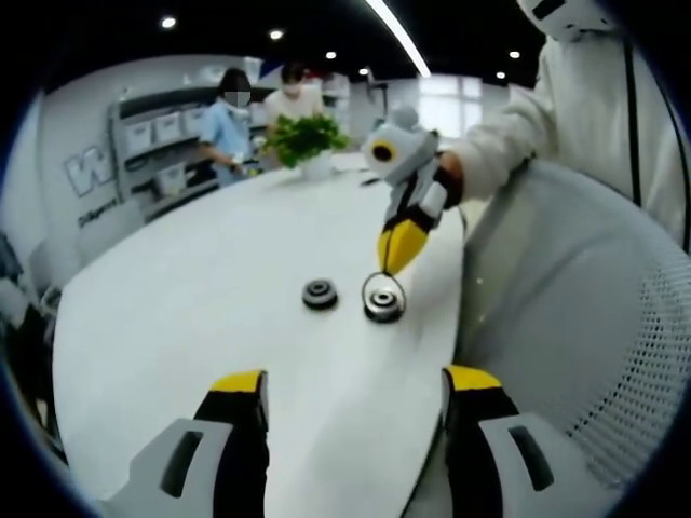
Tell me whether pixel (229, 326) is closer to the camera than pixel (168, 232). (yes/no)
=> Yes.
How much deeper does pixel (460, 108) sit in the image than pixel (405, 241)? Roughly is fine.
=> It's 3380 mm deeper.
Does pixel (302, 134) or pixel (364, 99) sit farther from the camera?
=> Pixel (364, 99) is more distant.
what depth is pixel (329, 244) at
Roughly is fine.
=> Its depth is about 413 mm.
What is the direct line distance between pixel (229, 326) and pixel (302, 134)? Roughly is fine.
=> approx 813 mm
